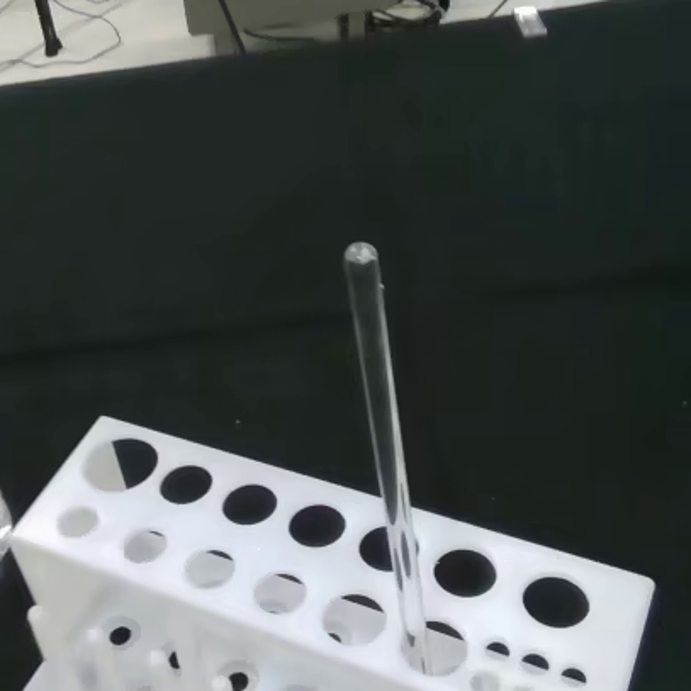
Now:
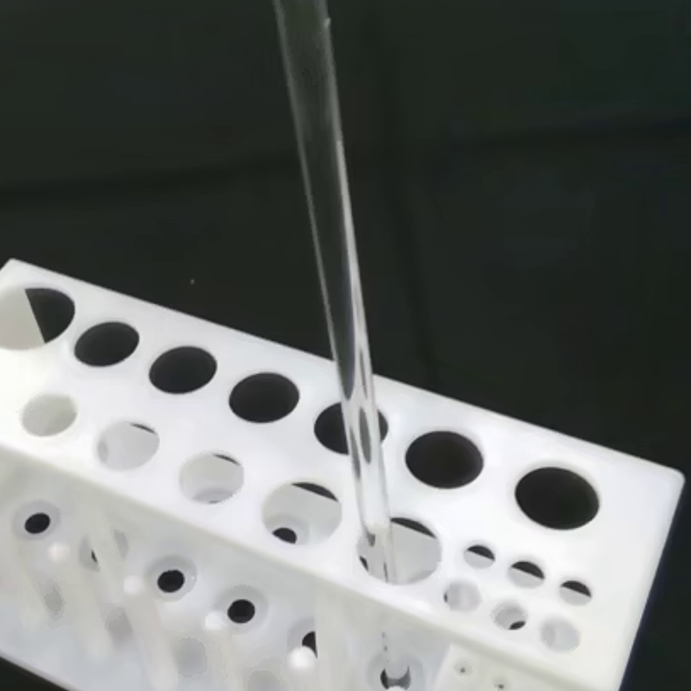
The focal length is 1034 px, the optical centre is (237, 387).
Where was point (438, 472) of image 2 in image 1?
[460, 583]
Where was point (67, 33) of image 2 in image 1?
[115, 207]
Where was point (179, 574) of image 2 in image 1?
[243, 676]
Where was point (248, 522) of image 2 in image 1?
[313, 629]
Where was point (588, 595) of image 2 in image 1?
[583, 680]
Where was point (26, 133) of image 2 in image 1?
[86, 296]
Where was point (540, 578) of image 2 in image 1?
[545, 667]
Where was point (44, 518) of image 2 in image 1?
[125, 631]
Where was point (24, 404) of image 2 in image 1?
[123, 537]
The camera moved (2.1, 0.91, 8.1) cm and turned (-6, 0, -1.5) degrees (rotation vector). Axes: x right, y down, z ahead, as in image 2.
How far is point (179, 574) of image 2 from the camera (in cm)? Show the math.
Same point in image 1: (243, 676)
Lens distortion: small
With the camera's turn undone = (243, 676) rotated by (6, 0, 1.5) degrees = (237, 562)
Parallax in x = 237 - 179 = 58 px
Pixels from centre = 237 - 237 = 0 px
Depth = (focal length * move right - pixels from centre * move ahead) / parallax = (1034 * 2.1 - 0 * 8.1) / 58 = (2171.4 - 0) / 58 = 2171.4 / 58 = 37.4 cm
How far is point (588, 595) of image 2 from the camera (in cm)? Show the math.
Same point in image 1: (583, 680)
Lens distortion: small
With the camera's turn undone = (583, 680) rotated by (6, 0, 1.5) degrees = (568, 575)
Parallax in x = 568 - 588 = -20 px
Pixels from centre = 568 - 237 = 331 px
Depth = (focal length * move right - pixels from centre * move ahead) / parallax = (1034 * 2.1 - 331 * 8.1) / (-20) = (2171.4 - 2681.1) / (-20) = -509.7 / (-20) = 25.5 cm
